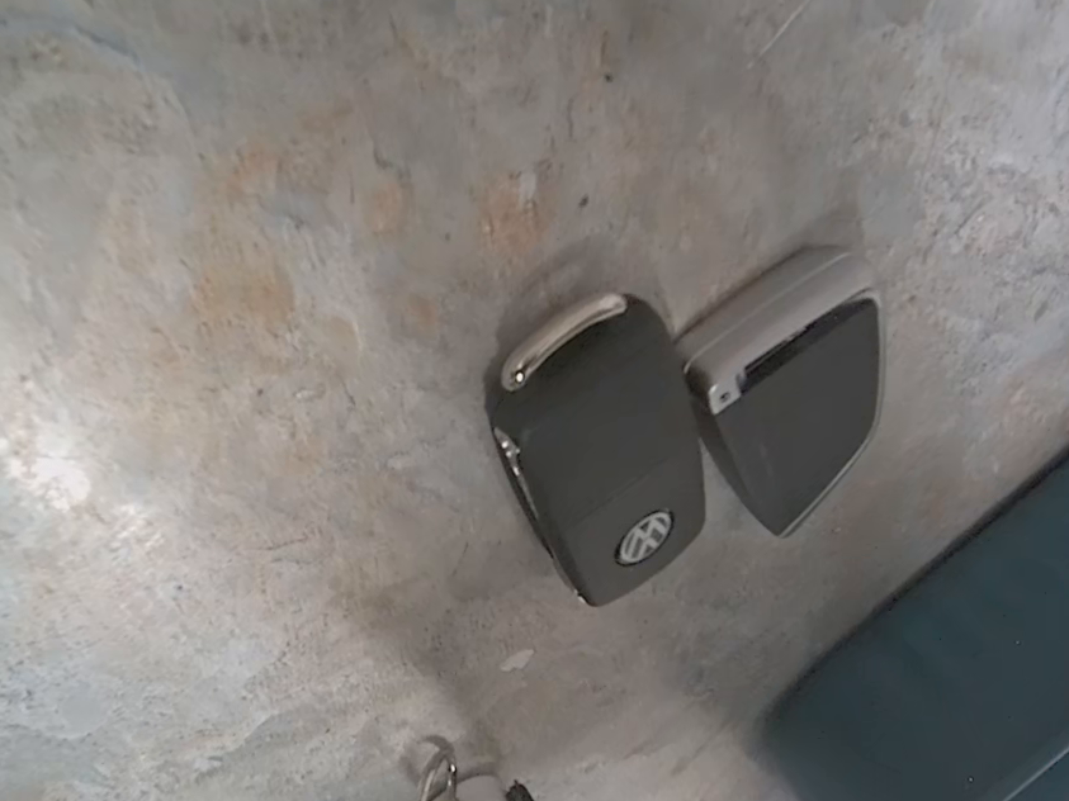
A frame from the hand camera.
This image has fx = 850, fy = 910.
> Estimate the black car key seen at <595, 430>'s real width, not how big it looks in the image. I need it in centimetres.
Roughly 3.4 cm.
